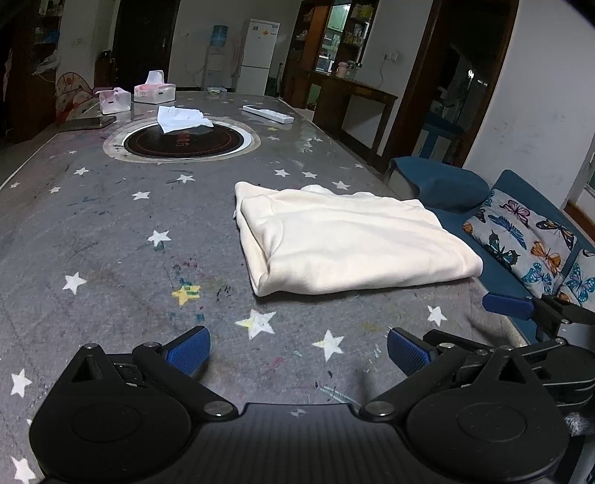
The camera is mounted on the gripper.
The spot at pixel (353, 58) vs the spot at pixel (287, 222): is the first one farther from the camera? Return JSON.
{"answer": true}
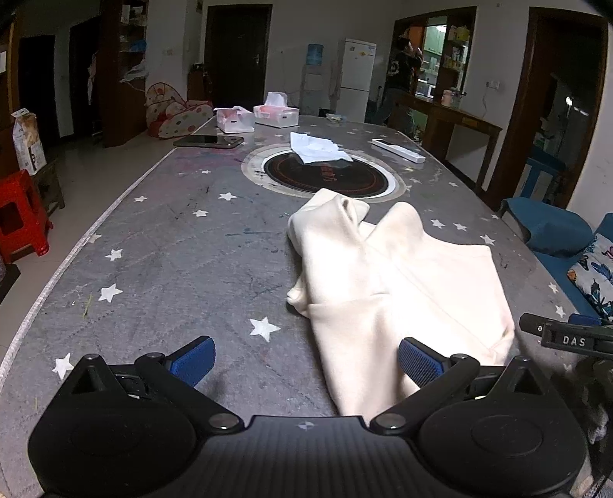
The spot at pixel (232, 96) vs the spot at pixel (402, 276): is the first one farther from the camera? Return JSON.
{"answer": true}
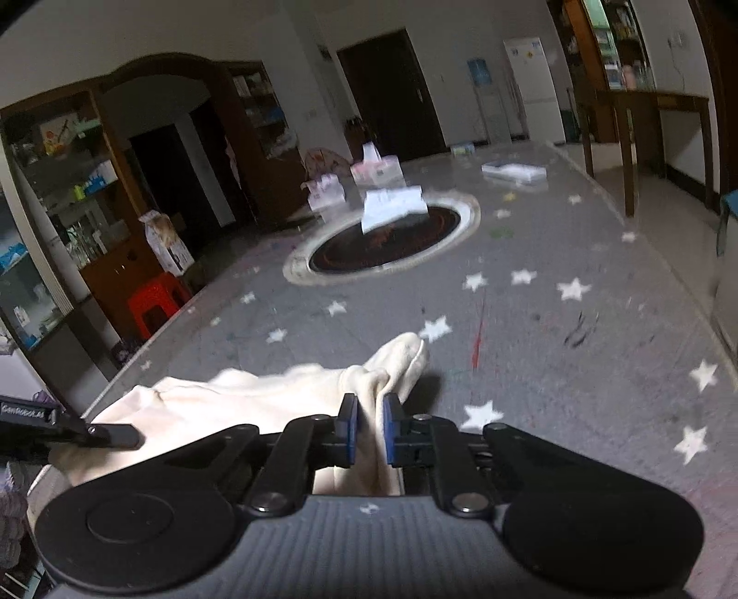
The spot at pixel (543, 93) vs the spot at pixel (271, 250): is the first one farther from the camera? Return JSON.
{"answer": true}
